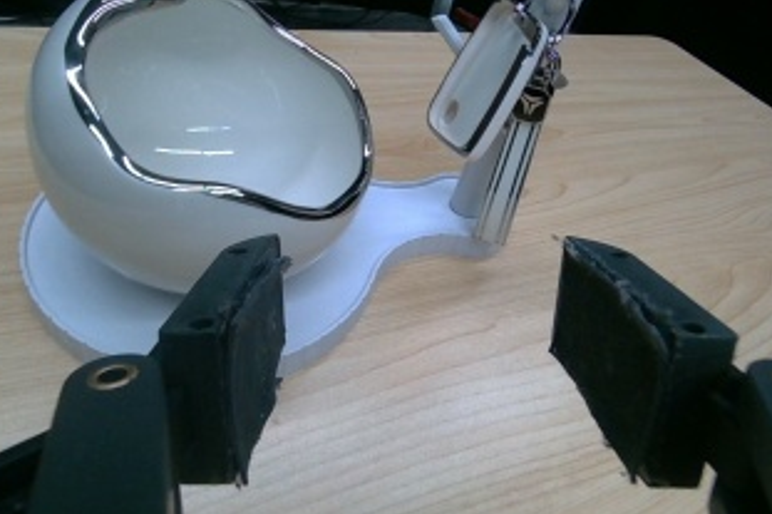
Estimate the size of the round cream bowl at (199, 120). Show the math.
Physical size ≈ 12.1 cm
Opposite edges: (44, 38), (332, 242)
Size in the image = √((332 - 44)² + (242 - 38)²) = 353 px
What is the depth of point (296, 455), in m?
0.211
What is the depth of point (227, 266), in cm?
8.8
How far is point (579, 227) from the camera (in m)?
0.350
